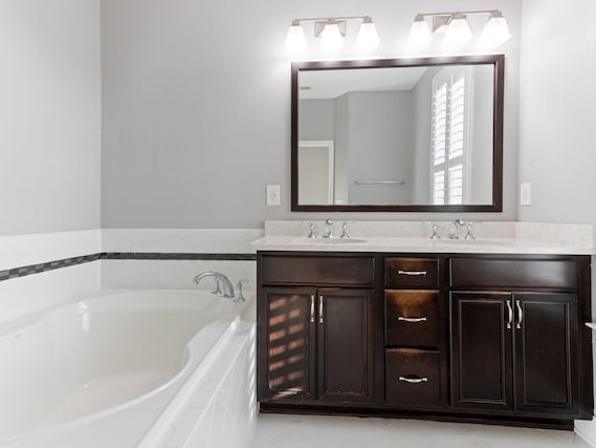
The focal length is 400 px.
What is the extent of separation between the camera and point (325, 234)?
7.81 feet

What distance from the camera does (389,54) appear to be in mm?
2429

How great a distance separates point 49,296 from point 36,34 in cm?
132

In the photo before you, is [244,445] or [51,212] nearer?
[244,445]

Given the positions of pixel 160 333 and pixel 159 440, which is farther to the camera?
pixel 160 333

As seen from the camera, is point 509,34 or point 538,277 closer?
point 538,277

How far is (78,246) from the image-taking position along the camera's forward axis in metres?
2.32

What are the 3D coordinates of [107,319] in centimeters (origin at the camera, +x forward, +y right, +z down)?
(216, -104, 52)

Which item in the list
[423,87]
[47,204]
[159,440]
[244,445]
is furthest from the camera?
[423,87]

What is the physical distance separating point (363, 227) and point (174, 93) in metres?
1.45

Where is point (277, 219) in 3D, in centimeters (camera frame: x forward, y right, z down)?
(248, -13, -3)

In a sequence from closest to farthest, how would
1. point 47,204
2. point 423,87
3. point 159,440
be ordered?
point 159,440
point 47,204
point 423,87

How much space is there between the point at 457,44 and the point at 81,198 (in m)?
2.42

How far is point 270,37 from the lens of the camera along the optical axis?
8.09 feet

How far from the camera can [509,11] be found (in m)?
2.38

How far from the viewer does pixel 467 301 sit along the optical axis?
6.29 ft

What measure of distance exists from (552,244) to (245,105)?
1857mm

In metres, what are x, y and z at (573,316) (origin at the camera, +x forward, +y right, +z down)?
(1.87, 1.28, 0.43)

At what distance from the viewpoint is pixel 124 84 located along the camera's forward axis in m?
2.53

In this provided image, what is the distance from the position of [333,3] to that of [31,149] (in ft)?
6.17

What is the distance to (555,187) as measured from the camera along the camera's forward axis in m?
2.08

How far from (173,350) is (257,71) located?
1.71 m

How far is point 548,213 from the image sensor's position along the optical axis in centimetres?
213
